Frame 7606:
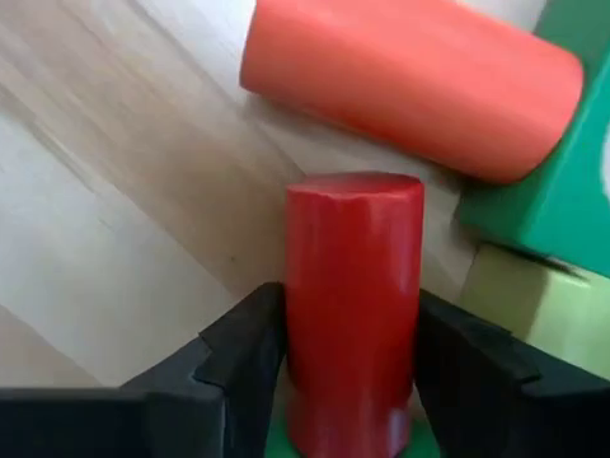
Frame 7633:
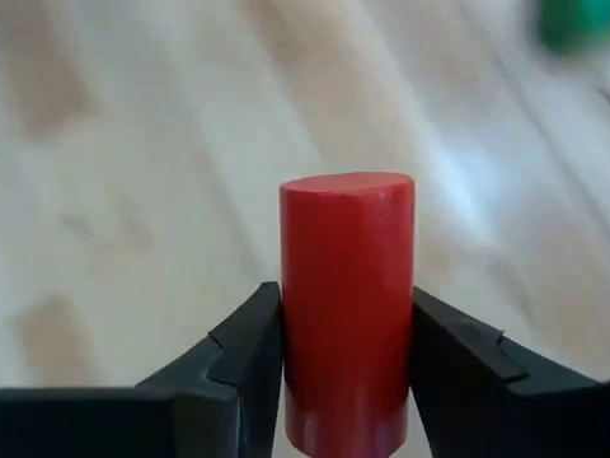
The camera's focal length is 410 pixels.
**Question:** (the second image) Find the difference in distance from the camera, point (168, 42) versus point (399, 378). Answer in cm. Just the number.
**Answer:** 11.0

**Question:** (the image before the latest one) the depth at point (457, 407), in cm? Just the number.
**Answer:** 7.5

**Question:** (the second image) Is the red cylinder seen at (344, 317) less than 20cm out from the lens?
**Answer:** yes

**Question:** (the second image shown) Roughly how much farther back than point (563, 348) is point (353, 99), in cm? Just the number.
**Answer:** 2.8

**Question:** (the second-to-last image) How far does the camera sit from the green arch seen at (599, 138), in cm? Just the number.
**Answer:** 7.9

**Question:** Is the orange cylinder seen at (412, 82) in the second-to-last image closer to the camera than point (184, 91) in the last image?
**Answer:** yes

